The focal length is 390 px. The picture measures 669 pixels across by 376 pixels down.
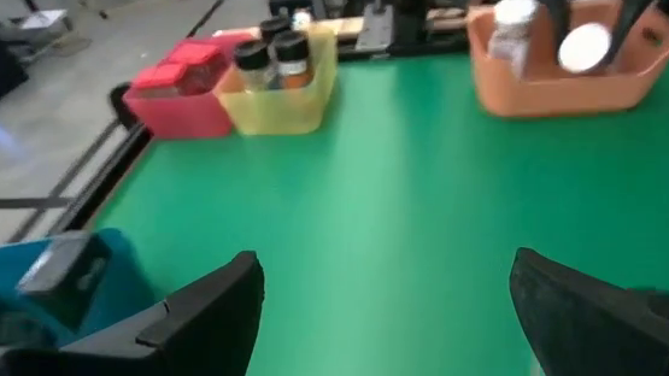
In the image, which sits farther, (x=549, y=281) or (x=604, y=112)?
(x=604, y=112)

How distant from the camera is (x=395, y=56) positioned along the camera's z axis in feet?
2.019

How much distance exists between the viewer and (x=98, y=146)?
2193 mm

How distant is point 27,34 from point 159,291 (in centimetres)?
390.2

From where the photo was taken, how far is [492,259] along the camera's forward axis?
327mm

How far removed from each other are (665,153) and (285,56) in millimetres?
421

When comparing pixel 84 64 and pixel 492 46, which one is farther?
pixel 84 64

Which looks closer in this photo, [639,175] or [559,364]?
[559,364]

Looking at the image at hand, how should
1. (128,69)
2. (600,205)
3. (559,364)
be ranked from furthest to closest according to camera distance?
(128,69) > (600,205) > (559,364)

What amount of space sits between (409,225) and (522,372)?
0.511 ft

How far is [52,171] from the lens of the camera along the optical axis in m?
2.082

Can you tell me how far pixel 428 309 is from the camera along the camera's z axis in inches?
11.98

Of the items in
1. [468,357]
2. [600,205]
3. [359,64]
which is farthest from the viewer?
[359,64]

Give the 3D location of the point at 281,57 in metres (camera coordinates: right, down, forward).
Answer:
(-0.062, -0.154, 0.468)

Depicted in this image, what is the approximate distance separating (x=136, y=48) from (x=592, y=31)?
343.4 cm

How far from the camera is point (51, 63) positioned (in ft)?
10.549

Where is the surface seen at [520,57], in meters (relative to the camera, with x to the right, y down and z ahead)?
(0.212, -0.149, 0.439)

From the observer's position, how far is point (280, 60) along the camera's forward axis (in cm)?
47.3

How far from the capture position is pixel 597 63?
0.406m

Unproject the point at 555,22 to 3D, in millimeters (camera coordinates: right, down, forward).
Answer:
(245, -184, 426)

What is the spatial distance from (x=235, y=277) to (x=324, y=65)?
47.2 cm

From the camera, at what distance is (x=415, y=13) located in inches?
23.68

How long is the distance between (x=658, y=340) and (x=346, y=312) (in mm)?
272
